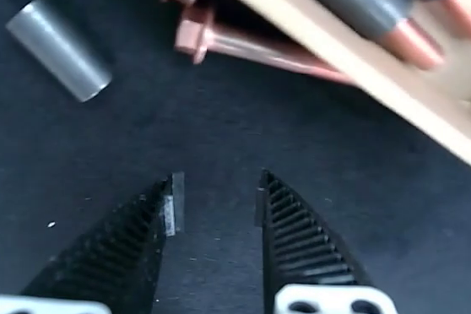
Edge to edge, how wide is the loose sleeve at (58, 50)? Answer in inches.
0.7 in.
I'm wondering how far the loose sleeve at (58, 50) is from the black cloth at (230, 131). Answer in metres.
0.069 m.
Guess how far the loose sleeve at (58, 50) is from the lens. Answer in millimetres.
136 mm.
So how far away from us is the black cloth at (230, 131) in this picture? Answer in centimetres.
15.1 cm.
